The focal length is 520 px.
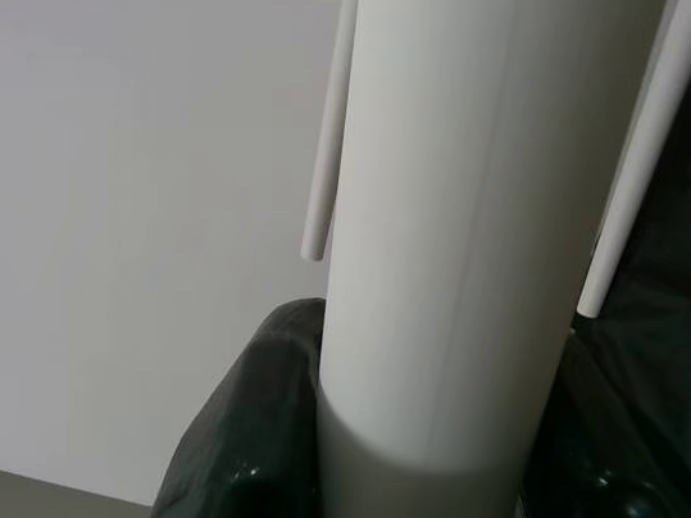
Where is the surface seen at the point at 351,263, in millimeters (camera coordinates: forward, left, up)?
(61, -1, -1)

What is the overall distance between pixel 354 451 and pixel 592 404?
0.096 ft

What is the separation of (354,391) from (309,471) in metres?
0.01

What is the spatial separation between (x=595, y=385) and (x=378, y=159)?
0.04m

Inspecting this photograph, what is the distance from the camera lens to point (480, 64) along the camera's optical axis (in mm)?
53

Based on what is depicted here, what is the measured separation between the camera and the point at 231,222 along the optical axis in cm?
45.5

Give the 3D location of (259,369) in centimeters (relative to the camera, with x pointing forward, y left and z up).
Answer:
(6.6, 1.1, -1.4)

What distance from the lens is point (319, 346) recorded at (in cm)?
7.2

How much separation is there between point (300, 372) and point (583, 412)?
0.04m

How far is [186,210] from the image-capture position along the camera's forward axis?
0.45 metres

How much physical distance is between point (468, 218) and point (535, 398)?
2.4 centimetres

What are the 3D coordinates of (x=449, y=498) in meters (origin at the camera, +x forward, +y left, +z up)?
(0.062, -0.013, -0.029)

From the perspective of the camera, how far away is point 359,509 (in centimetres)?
6.4

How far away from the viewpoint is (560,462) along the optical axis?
58 mm

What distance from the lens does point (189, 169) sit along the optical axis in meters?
0.43

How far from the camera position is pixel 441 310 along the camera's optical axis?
0.185 ft

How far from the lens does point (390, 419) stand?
0.196 feet

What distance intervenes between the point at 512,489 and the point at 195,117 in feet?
1.31
